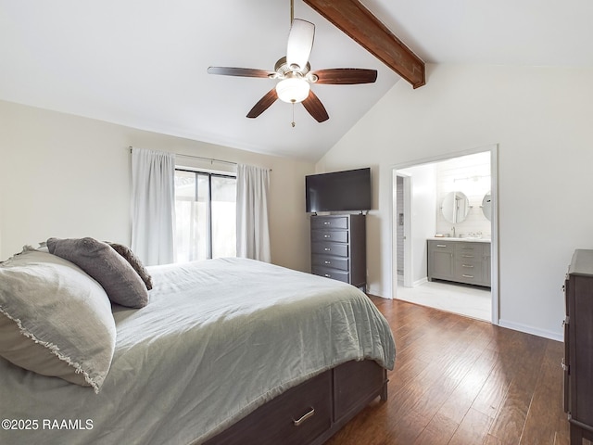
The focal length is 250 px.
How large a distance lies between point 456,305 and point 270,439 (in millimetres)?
3318

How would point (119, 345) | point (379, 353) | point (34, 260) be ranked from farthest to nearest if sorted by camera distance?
point (379, 353), point (34, 260), point (119, 345)

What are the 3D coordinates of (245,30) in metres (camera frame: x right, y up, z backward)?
(-0.46, 1.72, -2.28)

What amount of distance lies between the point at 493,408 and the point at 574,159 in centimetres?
231

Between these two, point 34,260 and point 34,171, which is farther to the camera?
point 34,171

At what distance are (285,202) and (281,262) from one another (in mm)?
1046

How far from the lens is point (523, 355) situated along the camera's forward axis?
2.19 meters

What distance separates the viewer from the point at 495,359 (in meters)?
2.14

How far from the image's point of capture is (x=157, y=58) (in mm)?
2303

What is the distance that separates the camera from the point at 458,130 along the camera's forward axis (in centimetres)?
304

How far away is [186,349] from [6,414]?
43 cm

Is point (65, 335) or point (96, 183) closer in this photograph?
point (65, 335)

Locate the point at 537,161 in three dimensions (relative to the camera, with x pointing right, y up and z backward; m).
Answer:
(2.40, 0.60, -2.53)

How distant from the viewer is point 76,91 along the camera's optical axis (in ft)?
7.77

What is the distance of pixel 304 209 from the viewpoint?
473 cm

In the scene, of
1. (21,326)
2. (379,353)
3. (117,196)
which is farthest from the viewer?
(117,196)

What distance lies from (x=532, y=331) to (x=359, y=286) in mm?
1987

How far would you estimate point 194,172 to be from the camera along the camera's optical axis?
11.5ft

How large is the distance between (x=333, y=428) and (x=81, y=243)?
1574mm

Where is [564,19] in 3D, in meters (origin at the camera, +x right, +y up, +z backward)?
(1.81, 1.38, -1.72)

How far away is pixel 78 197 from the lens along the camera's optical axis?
8.42ft

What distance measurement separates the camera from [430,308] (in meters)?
3.37

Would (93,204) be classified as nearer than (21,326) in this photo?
No
